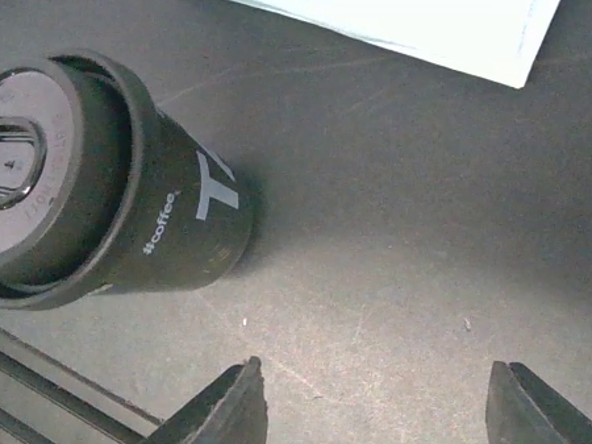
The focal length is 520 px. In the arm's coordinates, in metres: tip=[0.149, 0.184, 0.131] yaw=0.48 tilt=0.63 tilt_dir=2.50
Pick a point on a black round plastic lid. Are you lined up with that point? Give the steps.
Black round plastic lid: pixel (17, 125)
Where the gripper would land if it went straight down: (466, 319)
Gap right in the image ≈ -0.117 m
Gap up in the image ≈ 0.065 m
Image right, in the arm's axes = (cos(yaw), sin(yaw)) = (cos(0.48), sin(0.48)) = (0.887, 0.462)
Image up, in the arm's axes = (-sin(yaw), cos(yaw)) = (-0.462, 0.887)
Move = gap right × image right + gap up × image up = -0.117 × (0.887, 0.462) + 0.065 × (-0.462, 0.887) = (-0.134, 0.004) m
Goal = tip + move = (0.149, 0.184) + (-0.134, 0.004) = (0.015, 0.188) m
Length of the move = √((-0.134)² + 0.004²) = 0.134 m
Lined up (within 0.02 m)? 0.134 ≥ 0.02, so no
